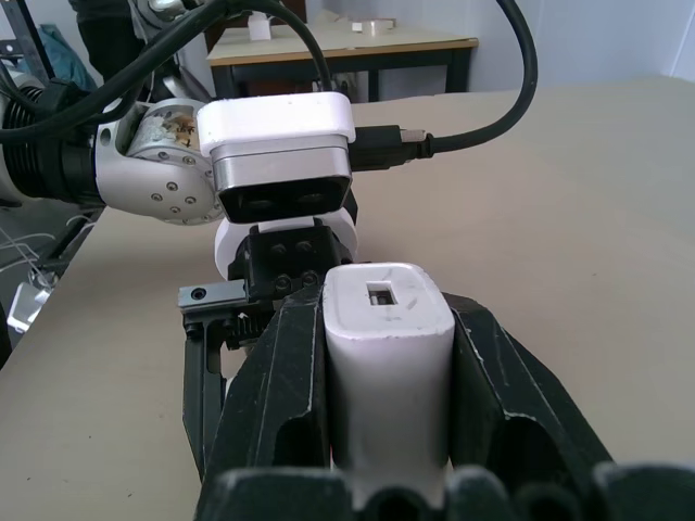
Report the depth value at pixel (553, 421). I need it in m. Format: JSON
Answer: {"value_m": 0.059}
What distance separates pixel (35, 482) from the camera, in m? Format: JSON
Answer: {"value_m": 0.162}
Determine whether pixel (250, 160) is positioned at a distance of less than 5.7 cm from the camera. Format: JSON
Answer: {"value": false}
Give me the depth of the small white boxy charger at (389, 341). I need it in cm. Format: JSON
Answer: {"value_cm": 6.8}
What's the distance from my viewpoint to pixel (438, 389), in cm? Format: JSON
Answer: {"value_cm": 7.1}
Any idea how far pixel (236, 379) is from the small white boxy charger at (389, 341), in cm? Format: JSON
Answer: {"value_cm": 2.4}
